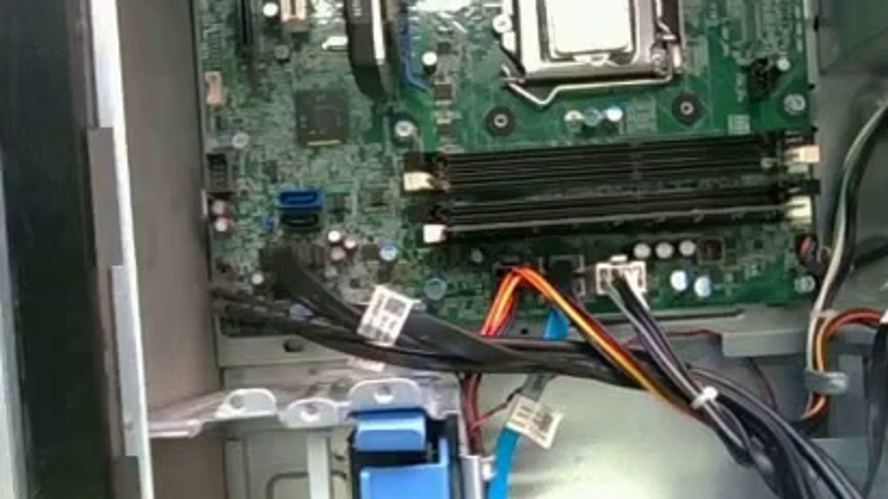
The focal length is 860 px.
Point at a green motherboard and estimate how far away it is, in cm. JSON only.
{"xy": [500, 42], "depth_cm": 34.5}
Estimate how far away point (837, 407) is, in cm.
33.6
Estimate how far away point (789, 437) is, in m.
0.284
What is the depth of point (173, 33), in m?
0.324
